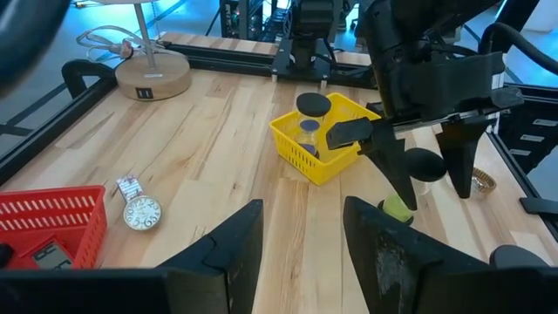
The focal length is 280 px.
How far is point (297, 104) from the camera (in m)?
0.367
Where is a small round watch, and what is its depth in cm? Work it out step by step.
Position in the image: (142, 209)
Endpoints: (135, 177), (145, 230)
Size in the image = sqrt((145 - 135)**2 + (230 - 177)**2) = 54 px
Physical size ~ 6.5 cm
Distance from the camera = focal length * physical size / size in the image = 280 * 6.5 / 54 = 33.7 cm
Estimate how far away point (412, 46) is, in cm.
25.7
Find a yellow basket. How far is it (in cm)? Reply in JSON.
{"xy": [323, 168], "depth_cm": 36.1}
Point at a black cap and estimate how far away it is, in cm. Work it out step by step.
Position in the image: (312, 103)
Endpoints: (296, 105), (330, 105)
Size in the image = 330 - 296 = 34 px
Physical size ~ 4.5 cm
Distance from the camera = focal length * physical size / size in the image = 280 * 4.5 / 34 = 37.1 cm
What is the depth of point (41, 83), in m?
2.128
